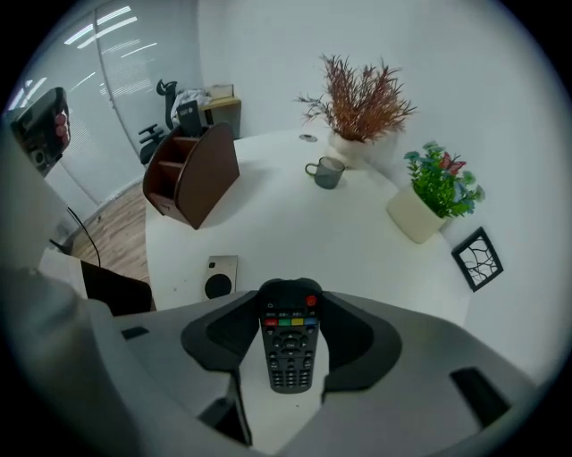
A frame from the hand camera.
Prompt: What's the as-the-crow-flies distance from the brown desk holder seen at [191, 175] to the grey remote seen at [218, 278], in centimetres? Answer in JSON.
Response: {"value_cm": 14.4}

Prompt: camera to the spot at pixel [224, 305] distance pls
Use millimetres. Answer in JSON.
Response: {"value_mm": 63}

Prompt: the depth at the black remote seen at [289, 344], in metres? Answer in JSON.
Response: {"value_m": 0.085}

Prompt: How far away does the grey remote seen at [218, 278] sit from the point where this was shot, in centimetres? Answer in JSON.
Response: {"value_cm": 15.6}

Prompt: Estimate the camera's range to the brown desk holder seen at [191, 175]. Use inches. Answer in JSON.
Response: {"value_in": 6.2}

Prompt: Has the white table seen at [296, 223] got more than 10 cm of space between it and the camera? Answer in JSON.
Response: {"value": true}

